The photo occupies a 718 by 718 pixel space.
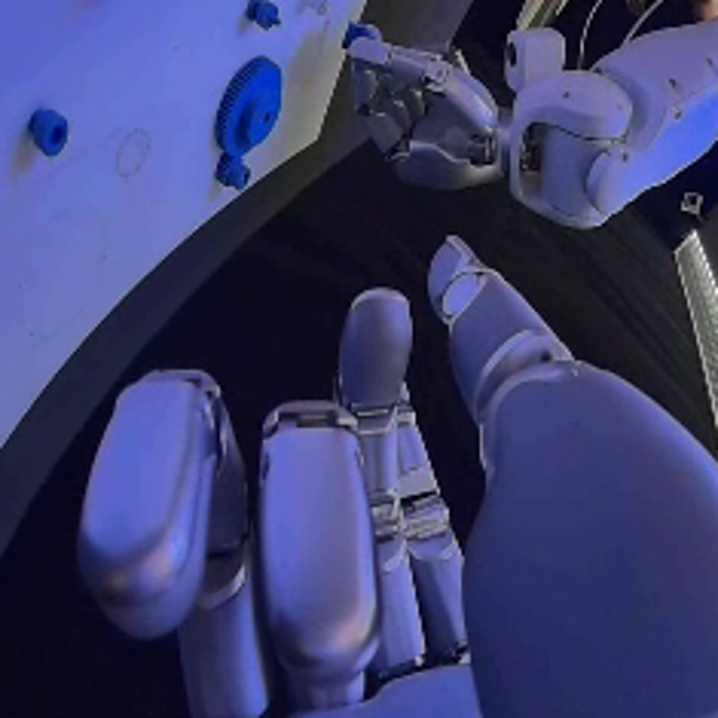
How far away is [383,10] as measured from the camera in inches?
15.72

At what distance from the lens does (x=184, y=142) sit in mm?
258

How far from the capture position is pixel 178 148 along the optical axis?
25.6 centimetres

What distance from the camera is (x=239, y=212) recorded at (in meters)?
0.410

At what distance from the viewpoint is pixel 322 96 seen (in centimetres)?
40.3

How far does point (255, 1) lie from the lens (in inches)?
9.07

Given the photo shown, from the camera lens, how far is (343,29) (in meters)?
0.349

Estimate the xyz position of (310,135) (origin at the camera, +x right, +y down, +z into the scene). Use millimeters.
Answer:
(-61, -192, 437)

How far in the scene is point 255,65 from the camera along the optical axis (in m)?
0.269

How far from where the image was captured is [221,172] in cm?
30.9

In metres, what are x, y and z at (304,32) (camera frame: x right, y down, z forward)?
(-0.056, -0.205, 0.300)

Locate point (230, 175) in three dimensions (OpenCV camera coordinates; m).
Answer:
(-0.102, -0.111, 0.309)
